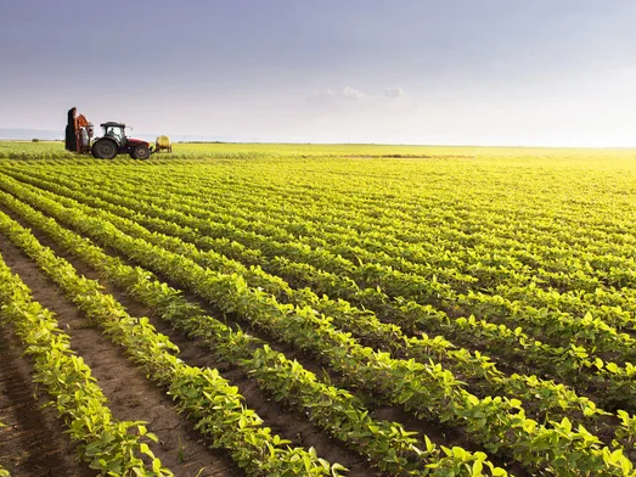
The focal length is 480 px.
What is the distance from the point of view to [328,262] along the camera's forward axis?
33.2 feet

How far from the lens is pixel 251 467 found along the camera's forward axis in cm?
427

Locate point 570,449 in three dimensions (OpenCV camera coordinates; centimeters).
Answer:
(213, 178, 400)

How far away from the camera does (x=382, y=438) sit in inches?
168

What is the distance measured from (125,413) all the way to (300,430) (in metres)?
2.00

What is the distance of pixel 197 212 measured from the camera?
16517 millimetres

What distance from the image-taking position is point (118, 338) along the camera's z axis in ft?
22.5

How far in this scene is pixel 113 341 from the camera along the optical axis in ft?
22.7

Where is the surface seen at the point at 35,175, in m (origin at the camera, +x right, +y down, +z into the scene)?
(-16.58, -3.68, 28.07)

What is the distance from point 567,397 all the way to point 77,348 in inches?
247

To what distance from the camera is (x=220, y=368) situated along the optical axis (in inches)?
248

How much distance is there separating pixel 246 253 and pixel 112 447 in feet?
23.6

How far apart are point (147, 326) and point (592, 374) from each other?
591cm

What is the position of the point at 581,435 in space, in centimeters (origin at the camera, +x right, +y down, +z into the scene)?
(214, 159, 385)

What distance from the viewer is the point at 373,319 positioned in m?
6.76

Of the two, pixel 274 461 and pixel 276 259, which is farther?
pixel 276 259

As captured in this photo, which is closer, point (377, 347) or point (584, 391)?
point (584, 391)

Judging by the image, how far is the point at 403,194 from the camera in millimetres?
22625

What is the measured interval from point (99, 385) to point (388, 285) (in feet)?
17.0

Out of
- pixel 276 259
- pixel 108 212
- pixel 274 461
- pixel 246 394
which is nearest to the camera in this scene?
pixel 274 461

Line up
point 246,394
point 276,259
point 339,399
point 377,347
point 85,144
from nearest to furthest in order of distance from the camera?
point 339,399 → point 246,394 → point 377,347 → point 276,259 → point 85,144

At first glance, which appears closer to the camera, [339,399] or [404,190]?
[339,399]

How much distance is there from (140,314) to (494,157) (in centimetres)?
6910
